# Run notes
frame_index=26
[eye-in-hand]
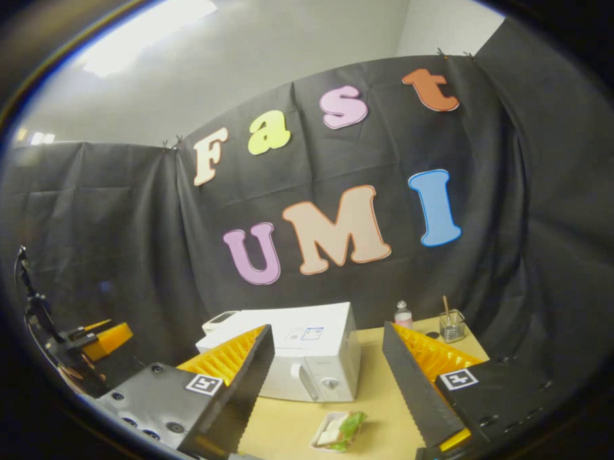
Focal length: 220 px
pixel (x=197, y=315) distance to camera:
106.0 cm
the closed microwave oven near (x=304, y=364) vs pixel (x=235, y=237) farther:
pixel (x=235, y=237)
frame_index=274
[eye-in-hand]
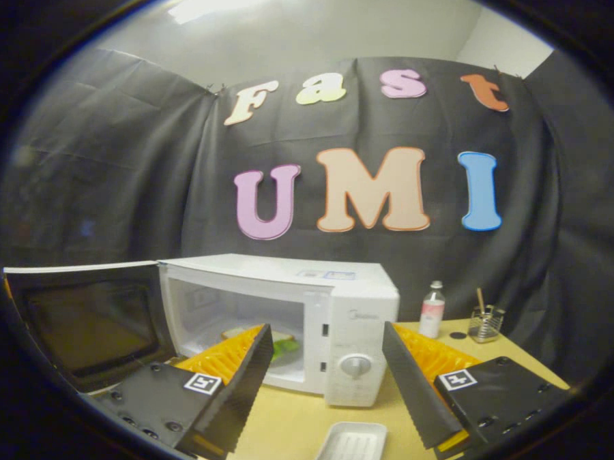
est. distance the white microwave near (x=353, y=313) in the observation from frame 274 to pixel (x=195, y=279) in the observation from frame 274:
24.7 cm
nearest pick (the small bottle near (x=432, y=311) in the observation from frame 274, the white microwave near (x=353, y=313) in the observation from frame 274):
the white microwave
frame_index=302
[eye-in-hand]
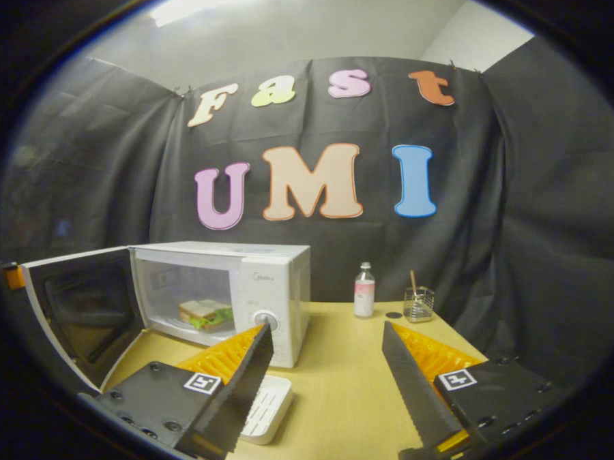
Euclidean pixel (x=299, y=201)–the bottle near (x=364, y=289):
41.0 cm
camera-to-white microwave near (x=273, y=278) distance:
33.1 cm
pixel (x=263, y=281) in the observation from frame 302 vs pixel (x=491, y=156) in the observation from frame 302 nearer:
pixel (x=263, y=281) in the observation from frame 302
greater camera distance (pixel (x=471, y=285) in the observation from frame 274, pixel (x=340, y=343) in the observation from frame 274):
pixel (x=471, y=285) in the observation from frame 274
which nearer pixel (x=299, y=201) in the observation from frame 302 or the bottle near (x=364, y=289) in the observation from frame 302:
the bottle near (x=364, y=289) in the observation from frame 302
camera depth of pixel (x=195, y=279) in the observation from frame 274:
31.2 cm
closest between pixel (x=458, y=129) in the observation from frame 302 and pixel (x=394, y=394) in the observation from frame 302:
pixel (x=394, y=394) in the observation from frame 302
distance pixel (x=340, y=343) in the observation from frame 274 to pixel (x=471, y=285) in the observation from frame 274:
58.4 cm
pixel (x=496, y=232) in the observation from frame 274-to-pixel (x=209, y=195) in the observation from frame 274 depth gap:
37.4 cm
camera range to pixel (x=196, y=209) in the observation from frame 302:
88.0 cm
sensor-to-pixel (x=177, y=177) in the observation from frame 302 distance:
92.1 cm
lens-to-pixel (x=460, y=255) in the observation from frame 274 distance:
56.1 cm
